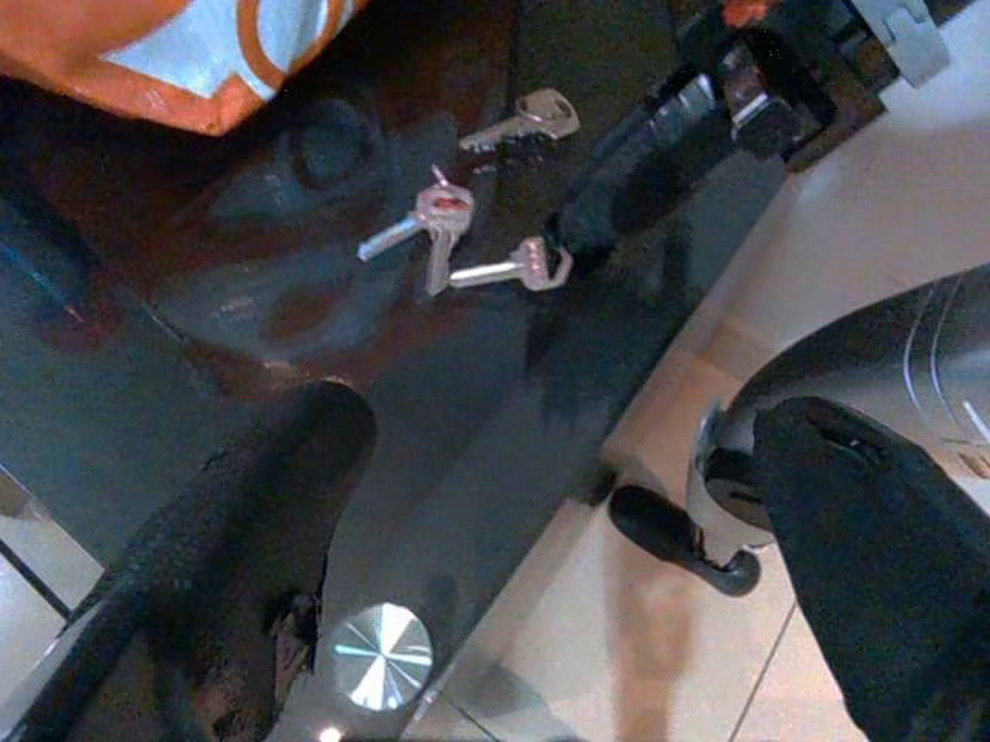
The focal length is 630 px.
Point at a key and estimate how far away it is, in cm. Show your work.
Location: (545, 112)
Endpoints: (459, 144), (572, 107)
Size in pixels = sqrt((572 - 459)**2 + (144 - 107)**2) = 119 px
True size ~ 5.1 cm
Depth = focal length * true size / size in pixels = 630 * 5.1 / 119 = 27.0 cm
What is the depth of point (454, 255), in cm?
24.0
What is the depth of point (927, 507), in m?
0.069
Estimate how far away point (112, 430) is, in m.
0.221
